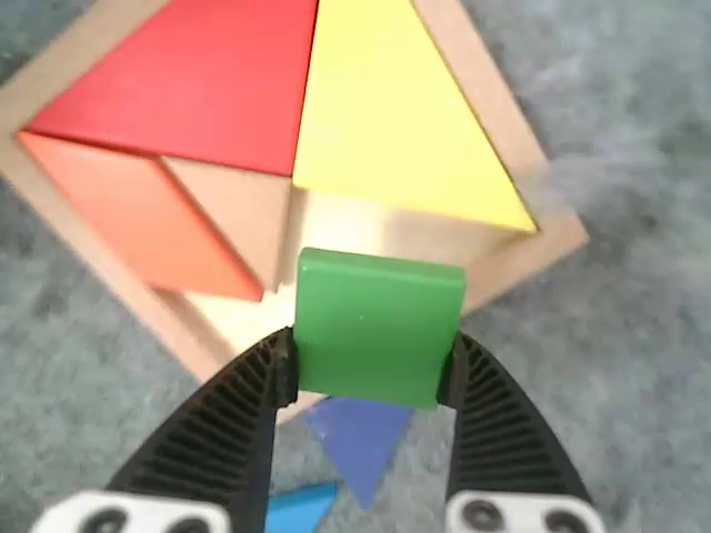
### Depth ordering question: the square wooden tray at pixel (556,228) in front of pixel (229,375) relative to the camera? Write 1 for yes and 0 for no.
0

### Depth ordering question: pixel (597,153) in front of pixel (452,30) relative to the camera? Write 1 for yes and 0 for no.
0

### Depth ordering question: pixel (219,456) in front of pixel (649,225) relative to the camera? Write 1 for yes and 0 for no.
1

